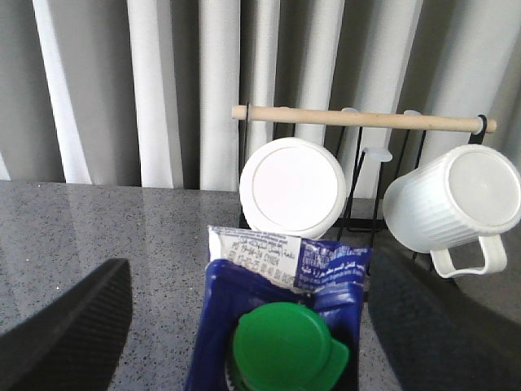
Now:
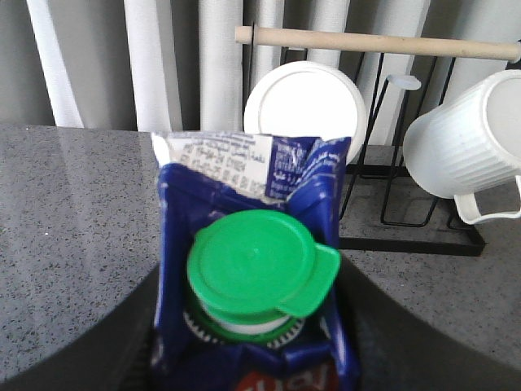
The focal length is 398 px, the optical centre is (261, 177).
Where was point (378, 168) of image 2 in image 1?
[364, 221]
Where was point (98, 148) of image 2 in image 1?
[104, 204]
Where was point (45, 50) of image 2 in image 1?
[60, 116]
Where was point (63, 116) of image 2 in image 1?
[74, 174]
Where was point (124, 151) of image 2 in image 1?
[129, 206]
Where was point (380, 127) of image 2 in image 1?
[365, 182]
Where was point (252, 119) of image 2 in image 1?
[247, 188]
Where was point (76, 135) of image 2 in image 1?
[85, 191]
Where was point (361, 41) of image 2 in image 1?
[342, 118]
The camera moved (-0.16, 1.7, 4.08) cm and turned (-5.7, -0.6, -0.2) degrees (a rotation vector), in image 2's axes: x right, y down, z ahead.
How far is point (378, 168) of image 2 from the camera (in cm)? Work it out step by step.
In image 1: (364, 221)
Lens distortion: small
With the camera's turn undone = (364, 221) rotated by (5.7, 0.6, 0.2) degrees = (368, 182)
Shift in y = 182 - 168 = 14 px
Pixels from centre = 182 - 177 = 5 px
Depth = (focal length × move down - pixels from centre × move ahead) / shift = (398 × 1.7 - 5 × 4.08) / 14 = (676.6 - 20.4) / 14 = 656.2 / 14 = 46.9 cm
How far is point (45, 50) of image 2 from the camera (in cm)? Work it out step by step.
In image 1: (60, 116)
Lens distortion: small
With the camera's turn undone = (60, 116) rotated by (5.7, 0.6, 0.2) degrees = (61, 74)
Shift in y = 74 - 50 = 24 px
Pixels from centre = 74 - 177 = -103 px
Depth = (focal length × move down - pixels from centre × move ahead) / shift = (398 × 1.7 - (-103) × 4.08) / 24 = (676.6 - (-420.24)) / 24 = 1096.84 / 24 = 45.7 cm
